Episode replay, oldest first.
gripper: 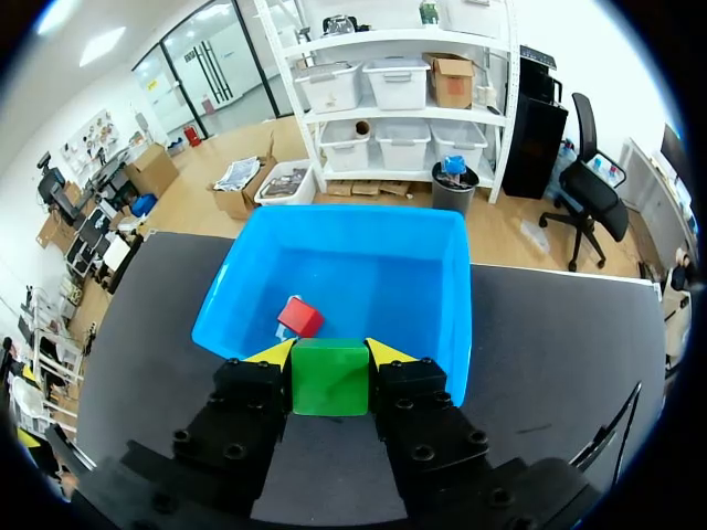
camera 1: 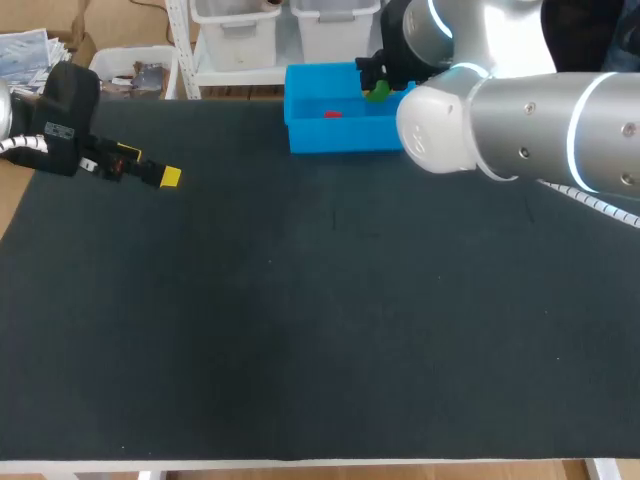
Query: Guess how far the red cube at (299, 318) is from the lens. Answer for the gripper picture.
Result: Roughly 0.209 m.
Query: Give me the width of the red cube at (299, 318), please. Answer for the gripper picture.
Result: Roughly 0.041 m.
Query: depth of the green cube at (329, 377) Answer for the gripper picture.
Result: Roughly 0.090 m.
